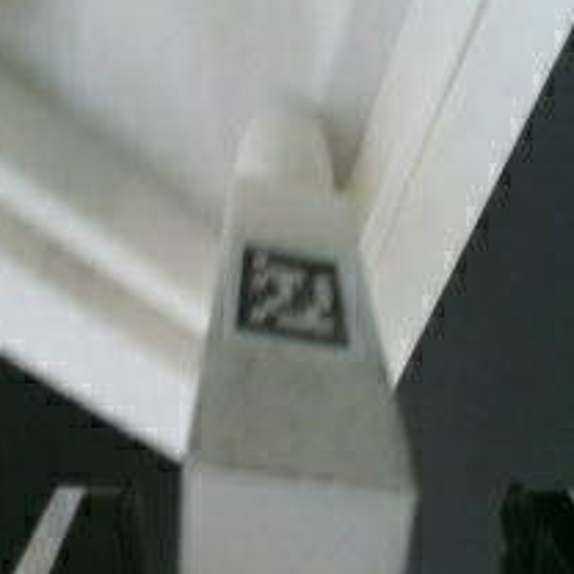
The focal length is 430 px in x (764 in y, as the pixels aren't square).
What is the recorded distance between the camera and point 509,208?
6.08 inches

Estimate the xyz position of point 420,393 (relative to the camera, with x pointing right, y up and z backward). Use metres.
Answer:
(0.056, -0.025, -0.182)

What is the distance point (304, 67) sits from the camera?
13.6 centimetres

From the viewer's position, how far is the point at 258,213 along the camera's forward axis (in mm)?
99

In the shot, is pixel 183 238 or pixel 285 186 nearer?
pixel 285 186

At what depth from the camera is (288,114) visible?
13.8 centimetres

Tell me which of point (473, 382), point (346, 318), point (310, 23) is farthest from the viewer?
point (473, 382)

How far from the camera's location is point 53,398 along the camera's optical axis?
183 millimetres

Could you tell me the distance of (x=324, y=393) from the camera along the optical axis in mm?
68

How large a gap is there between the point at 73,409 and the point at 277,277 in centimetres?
13.7

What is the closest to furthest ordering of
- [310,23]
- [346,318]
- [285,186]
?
[346,318] → [285,186] → [310,23]

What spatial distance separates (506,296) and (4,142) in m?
0.17

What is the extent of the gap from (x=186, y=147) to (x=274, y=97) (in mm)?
30

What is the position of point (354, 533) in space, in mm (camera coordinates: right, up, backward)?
(9, -19, -61)

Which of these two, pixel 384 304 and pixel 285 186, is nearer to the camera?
pixel 285 186

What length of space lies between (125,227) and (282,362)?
0.08 metres

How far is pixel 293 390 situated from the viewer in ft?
0.22

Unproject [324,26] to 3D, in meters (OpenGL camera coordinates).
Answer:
(0.011, 0.044, -0.132)

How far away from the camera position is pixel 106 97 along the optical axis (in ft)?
0.45

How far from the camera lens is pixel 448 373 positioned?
17.9cm

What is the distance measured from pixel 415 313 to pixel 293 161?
0.150 ft

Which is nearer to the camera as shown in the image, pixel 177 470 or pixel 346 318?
pixel 346 318

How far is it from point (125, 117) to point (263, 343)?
0.292 ft
